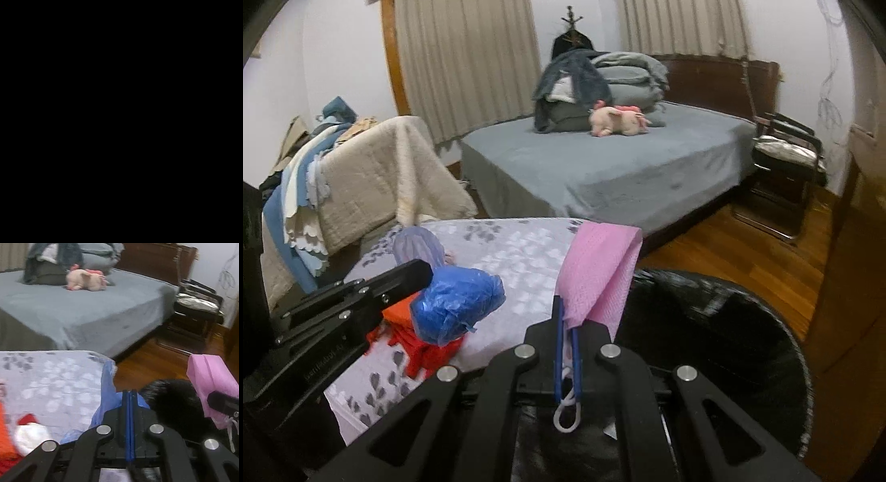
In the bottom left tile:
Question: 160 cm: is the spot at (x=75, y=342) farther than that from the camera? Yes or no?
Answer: No

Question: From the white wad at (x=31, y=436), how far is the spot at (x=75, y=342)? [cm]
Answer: 57.8 cm

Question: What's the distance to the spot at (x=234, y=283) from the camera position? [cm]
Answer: 174.4 cm

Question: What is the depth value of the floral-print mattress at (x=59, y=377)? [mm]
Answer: 374 mm

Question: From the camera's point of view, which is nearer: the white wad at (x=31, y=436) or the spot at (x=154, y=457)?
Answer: The spot at (x=154, y=457)

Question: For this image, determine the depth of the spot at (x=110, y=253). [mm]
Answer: 1228 mm

